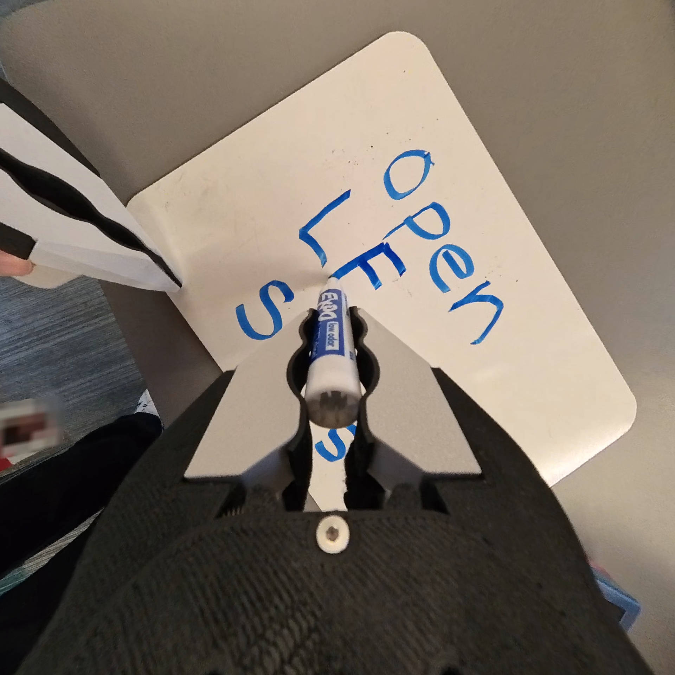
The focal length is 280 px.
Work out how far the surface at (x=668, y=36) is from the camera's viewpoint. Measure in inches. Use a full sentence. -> From the lens, the surface at (x=668, y=36) is about 7.8 in away.
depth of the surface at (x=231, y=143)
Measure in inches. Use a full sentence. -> The camera sees the surface at (x=231, y=143) at a depth of 7.2 in.
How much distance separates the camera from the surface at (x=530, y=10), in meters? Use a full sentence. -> The camera sees the surface at (x=530, y=10) at a depth of 0.191 m.
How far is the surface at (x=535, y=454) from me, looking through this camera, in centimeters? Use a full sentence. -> Looking through the camera, the surface at (x=535, y=454) is about 20.4 cm away.
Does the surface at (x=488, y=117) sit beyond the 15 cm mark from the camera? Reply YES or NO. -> YES.
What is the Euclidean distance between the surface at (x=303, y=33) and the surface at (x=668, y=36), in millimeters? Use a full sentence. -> The surface at (x=303, y=33) and the surface at (x=668, y=36) are 254 mm apart.
